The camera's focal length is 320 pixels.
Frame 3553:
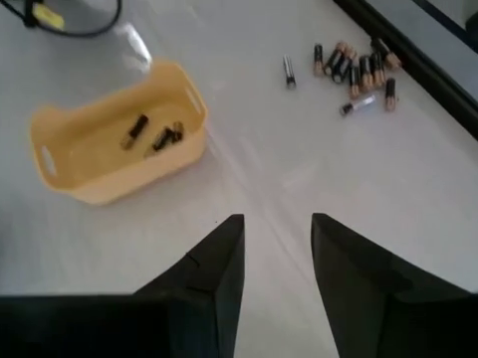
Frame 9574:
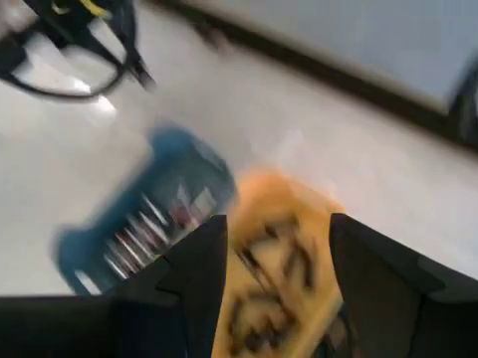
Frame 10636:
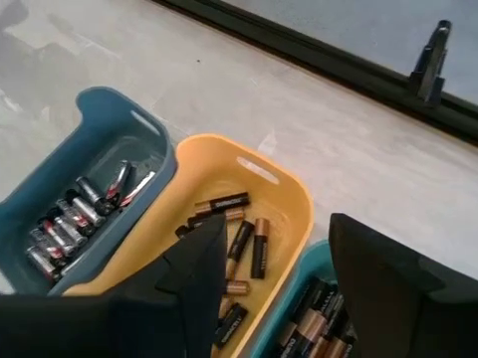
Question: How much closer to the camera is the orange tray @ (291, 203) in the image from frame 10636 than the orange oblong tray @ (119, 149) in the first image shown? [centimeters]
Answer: 12.9 centimetres

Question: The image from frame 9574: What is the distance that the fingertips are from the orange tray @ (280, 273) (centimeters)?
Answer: 17.5 centimetres

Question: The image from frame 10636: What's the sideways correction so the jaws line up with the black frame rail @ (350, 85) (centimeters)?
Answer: 7.7 centimetres right

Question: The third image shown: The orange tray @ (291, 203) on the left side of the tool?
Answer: No

